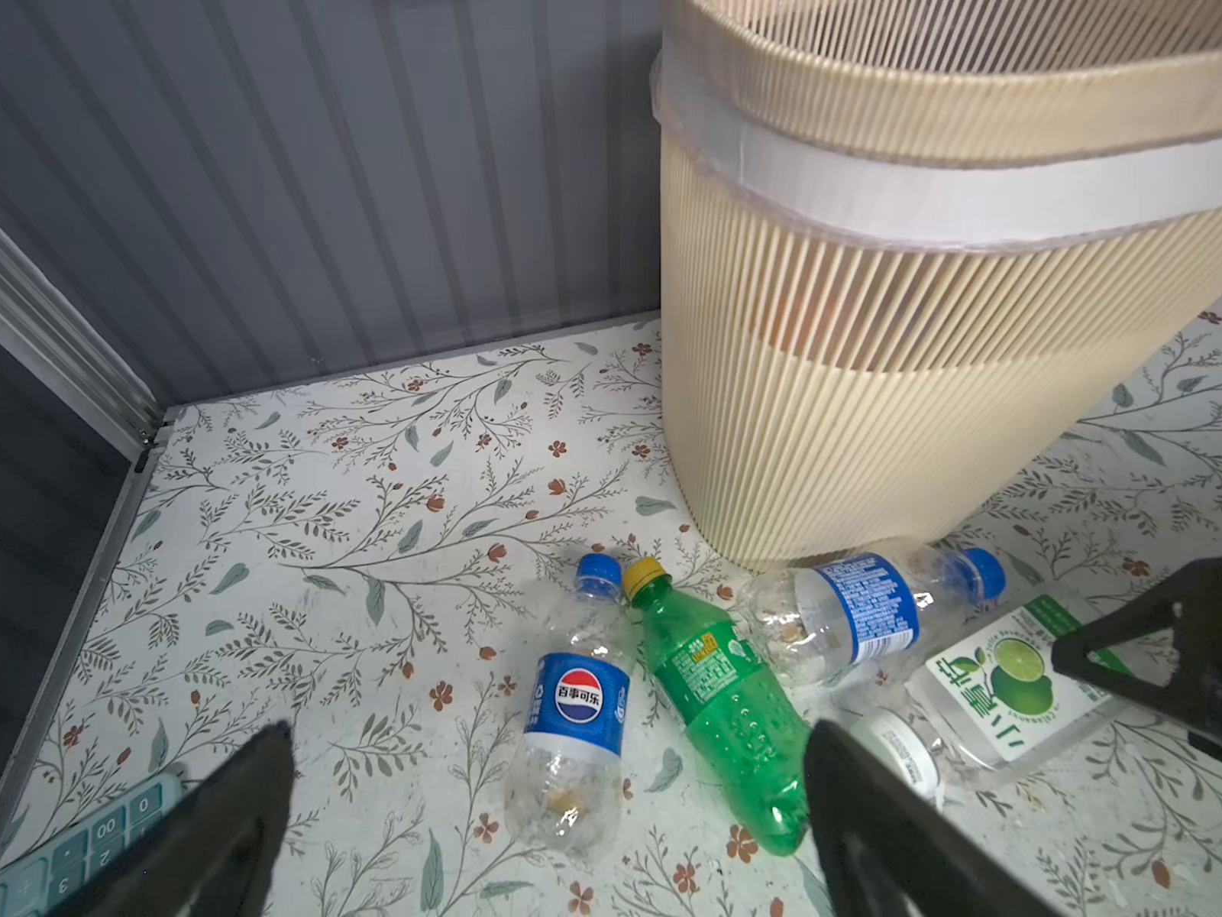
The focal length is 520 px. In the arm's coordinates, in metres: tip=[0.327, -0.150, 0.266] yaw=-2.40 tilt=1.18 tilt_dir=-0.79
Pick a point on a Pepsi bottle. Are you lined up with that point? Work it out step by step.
Pepsi bottle: at (563, 785)
Spot straight below the gripper: (592, 873)
Error right in the image ≈ -0.012 m
Error up in the image ≈ 0.033 m
Image right, in the arm's axes = (cos(yaw), sin(yaw)) = (cos(-2.40), sin(-2.40)) = (-0.737, -0.675)
Image up, in the arm's axes = (-sin(yaw), cos(yaw)) = (0.675, -0.737)
Move = error right · image right + error up · image up = -0.012 · (-0.737, -0.675) + 0.033 · (0.675, -0.737) = (0.031, -0.016) m
Goal = tip + move = (0.327, -0.150) + (0.031, -0.016) = (0.358, -0.166) m
Length of the move = √(0.031² + (-0.016)²) = 0.035 m
Lined up (within 0.02 m)? 0.035 ≥ 0.02, so no
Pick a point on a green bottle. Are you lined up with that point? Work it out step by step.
Green bottle: at (746, 727)
Spot straight below the gripper: (592, 873)
Error right in the image ≈ 0.085 m
Error up in the image ≈ 0.051 m
Image right, in the arm's axes = (cos(yaw), sin(yaw)) = (cos(-2.40), sin(-2.40)) = (-0.737, -0.675)
Image up, in the arm's axes = (-sin(yaw), cos(yaw)) = (0.675, -0.737)
Move = error right · image right + error up · image up = 0.085 · (-0.737, -0.675) + 0.051 · (0.675, -0.737) = (-0.028, -0.095) m
Goal = tip + move = (0.327, -0.150) + (-0.028, -0.095) = (0.299, -0.245) m
Length of the move = √((-0.028)² + (-0.095)²) = 0.099 m
Lined up (within 0.02 m)? 0.099 ≥ 0.02, so no
